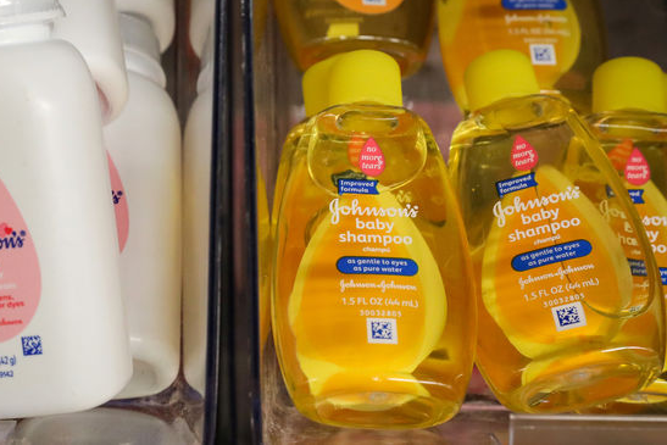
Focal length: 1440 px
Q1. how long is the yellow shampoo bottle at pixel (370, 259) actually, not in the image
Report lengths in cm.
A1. Looks like 10.1 centimeters.

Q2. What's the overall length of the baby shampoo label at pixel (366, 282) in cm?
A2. That's around 6.1 centimeters.

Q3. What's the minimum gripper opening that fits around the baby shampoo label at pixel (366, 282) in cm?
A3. Something like 4.0 centimeters.

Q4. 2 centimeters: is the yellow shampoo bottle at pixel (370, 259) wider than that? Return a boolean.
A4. true

